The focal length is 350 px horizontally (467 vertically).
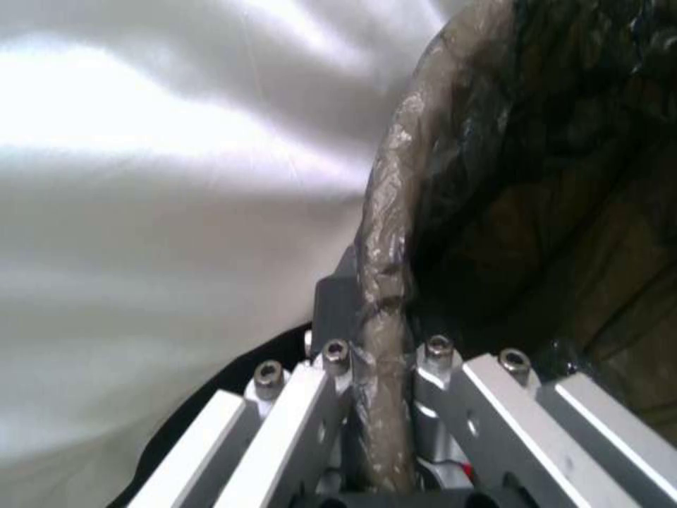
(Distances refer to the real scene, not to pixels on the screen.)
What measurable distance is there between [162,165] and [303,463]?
10.7 centimetres

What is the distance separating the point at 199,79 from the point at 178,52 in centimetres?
1.0

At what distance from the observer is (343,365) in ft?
0.34

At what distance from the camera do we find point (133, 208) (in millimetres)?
137

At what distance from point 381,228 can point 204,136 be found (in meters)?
0.09

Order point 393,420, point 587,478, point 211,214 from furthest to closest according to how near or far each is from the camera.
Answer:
1. point 211,214
2. point 393,420
3. point 587,478

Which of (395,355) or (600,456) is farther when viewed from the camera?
(395,355)

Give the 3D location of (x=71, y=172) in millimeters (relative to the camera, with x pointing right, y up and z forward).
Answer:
(-100, 24, 128)

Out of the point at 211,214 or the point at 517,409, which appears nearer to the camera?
the point at 517,409

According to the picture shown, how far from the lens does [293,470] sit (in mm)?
73

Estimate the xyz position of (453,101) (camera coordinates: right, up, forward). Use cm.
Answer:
(4.1, 4.1, 12.1)

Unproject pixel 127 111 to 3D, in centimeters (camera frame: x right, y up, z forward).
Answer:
(-8.1, 4.2, 13.1)

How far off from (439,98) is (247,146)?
0.280 ft

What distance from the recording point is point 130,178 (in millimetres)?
133

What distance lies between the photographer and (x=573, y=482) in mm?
61

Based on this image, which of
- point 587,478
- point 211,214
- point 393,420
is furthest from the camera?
point 211,214

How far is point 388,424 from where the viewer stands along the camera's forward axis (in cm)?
9.5

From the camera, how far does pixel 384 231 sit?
0.11 meters

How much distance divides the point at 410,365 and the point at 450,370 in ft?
0.04

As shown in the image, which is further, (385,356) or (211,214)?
(211,214)

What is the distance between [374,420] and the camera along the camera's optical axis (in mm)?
96

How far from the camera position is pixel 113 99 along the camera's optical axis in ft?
0.42
